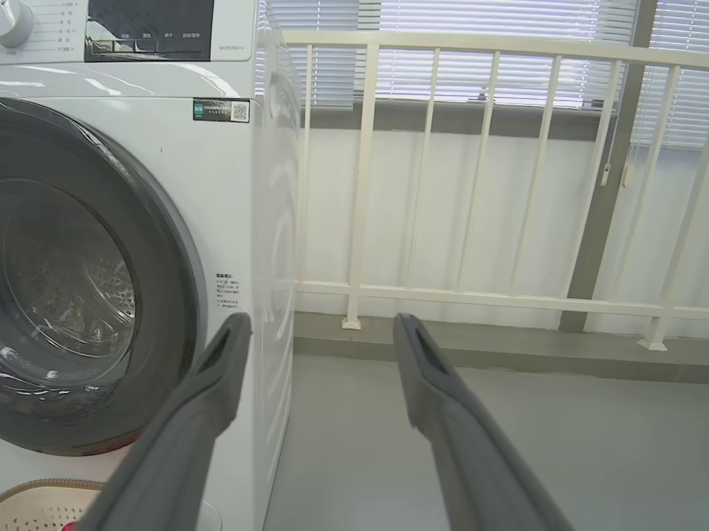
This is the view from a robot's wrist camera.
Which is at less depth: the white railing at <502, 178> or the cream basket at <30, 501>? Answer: Looks like the cream basket.
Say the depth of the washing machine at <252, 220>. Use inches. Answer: The depth is 17.6 in.
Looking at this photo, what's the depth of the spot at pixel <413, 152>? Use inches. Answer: Looks like 56.2 in.
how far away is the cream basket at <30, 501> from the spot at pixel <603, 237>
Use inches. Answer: It comes to 75.3 in.
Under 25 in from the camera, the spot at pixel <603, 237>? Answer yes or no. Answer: No.
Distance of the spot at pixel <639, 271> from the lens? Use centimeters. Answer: Close to 154.0 cm.
